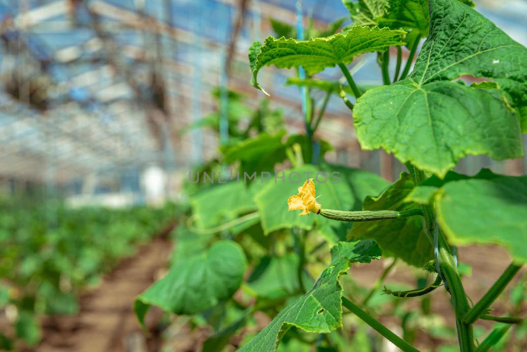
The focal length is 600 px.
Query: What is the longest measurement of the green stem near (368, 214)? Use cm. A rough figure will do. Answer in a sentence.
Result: I'd put the green stem near (368, 214) at 8 centimetres.
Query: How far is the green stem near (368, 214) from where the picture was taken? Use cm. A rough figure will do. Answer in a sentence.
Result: The green stem near (368, 214) sits about 47 centimetres away.
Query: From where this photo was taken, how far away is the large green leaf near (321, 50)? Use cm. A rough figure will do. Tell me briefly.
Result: Maybe 56 centimetres.
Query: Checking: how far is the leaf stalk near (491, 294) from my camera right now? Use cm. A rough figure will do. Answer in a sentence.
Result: The camera is 42 centimetres from the leaf stalk near (491, 294).
